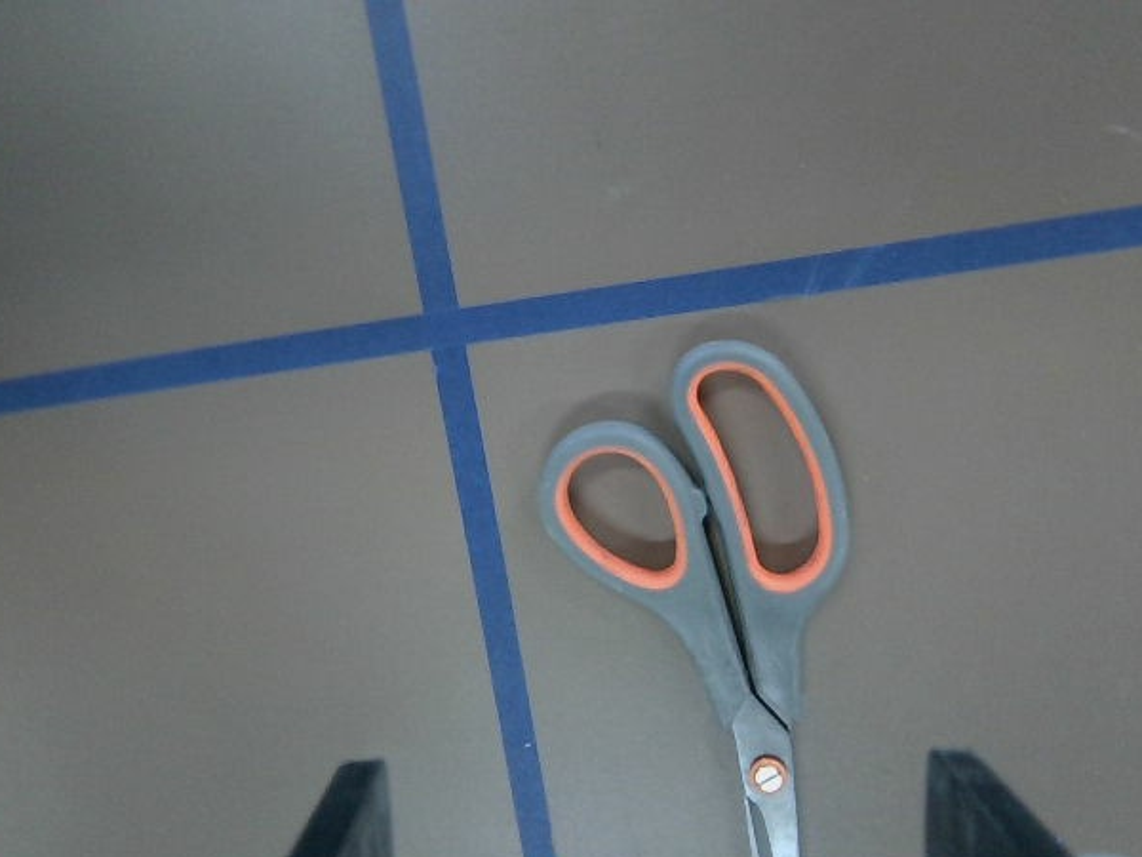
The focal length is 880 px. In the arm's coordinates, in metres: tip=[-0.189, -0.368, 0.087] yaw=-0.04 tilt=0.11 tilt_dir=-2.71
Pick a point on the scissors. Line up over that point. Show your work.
Scissors: pixel (741, 642)
Spot straight below the gripper: (661, 616)
Offset right in the picture ≈ 0.022 m
Offset up in the picture ≈ -0.008 m
Picture right, in the arm's axes = (cos(yaw), sin(yaw)) = (cos(-0.04), sin(-0.04)) = (0.999, -0.040)
Picture up, in the arm's axes = (-sin(yaw), cos(yaw)) = (0.040, 0.999)
Move = offset right × picture right + offset up × picture up = 0.022 × (0.999, -0.040) + (-0.008) × (0.040, 0.999) = (0.022, -0.009) m
Target = tip + move = (-0.189, -0.368) + (0.022, -0.009) = (-0.167, -0.377) m
Distance to move = √(0.022² + (-0.009)²) = 0.024 m
Lined up to begin with (within 0.02 m)? 0.024 ≥ 0.02, so no
